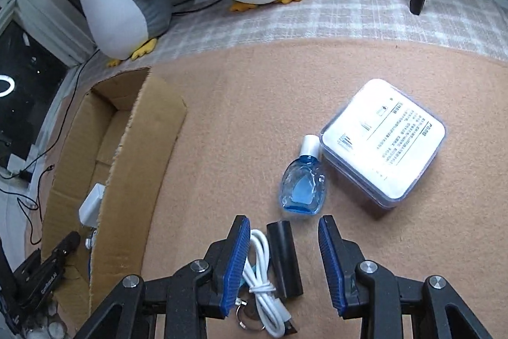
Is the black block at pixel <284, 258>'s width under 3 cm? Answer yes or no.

yes

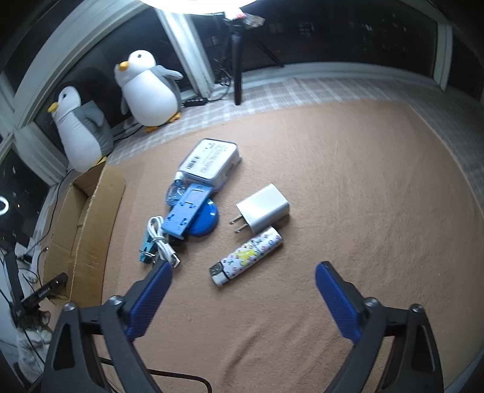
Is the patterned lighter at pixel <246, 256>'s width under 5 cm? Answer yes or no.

yes

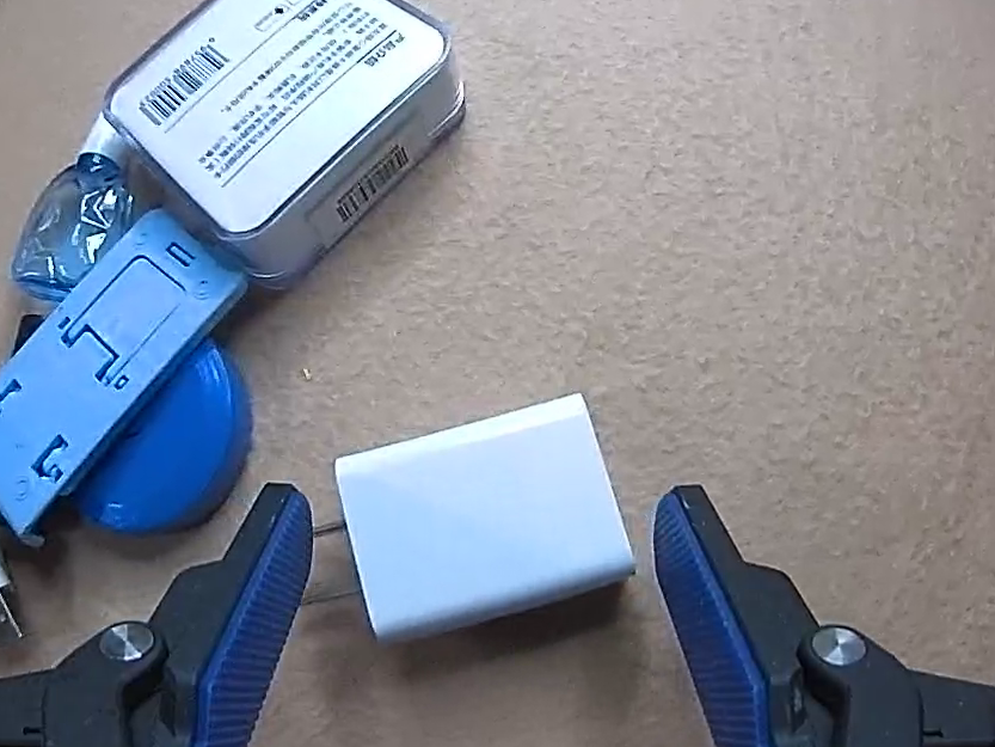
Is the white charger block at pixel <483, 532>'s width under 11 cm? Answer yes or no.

yes

